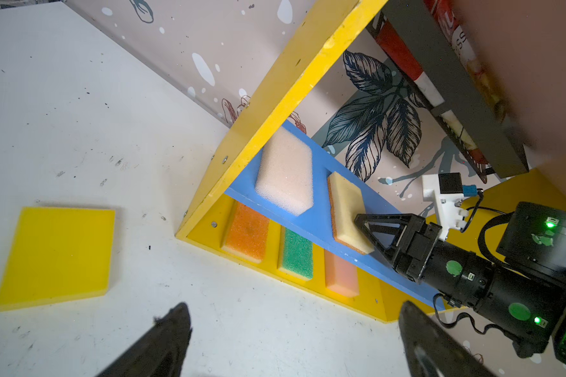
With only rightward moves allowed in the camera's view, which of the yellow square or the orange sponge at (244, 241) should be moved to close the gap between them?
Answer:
the yellow square
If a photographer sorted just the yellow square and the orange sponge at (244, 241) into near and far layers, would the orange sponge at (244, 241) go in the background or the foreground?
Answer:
the background
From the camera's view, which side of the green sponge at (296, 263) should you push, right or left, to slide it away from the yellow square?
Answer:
left
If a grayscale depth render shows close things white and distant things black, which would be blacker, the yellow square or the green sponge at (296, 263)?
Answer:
the green sponge
